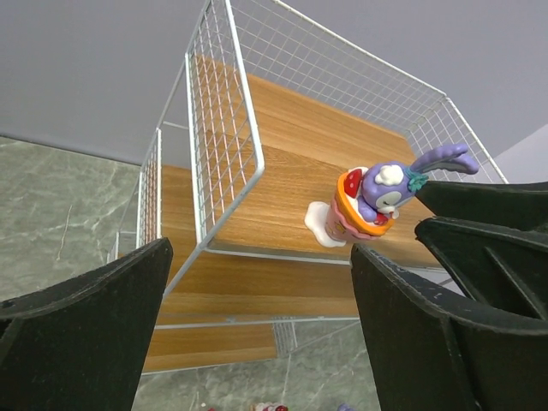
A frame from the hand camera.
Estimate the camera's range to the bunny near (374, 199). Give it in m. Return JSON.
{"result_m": 0.203}

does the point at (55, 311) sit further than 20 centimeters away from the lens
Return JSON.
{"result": false}

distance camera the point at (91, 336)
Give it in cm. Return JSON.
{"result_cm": 8.7}

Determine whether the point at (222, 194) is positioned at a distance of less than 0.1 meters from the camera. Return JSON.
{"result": false}

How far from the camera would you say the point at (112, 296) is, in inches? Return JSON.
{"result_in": 3.8}

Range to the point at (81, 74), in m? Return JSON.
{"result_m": 0.517}

